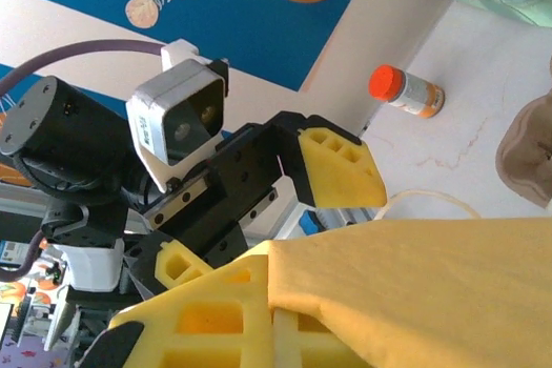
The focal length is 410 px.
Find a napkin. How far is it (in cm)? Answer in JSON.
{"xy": [456, 297], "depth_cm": 6.5}
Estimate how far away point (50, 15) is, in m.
0.603
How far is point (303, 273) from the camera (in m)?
0.073
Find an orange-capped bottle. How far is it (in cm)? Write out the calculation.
Position in the image: (406, 90)
Endpoints: (370, 77), (442, 106)
Apparent size = sqrt((442 - 370)^2 + (106 - 77)^2) = 78 px
Actual size ≈ 11.9 cm
Distance from the camera = focal length * actual size / apparent size = 410 * 11.9 / 78 = 62.6 cm
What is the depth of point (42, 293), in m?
3.474
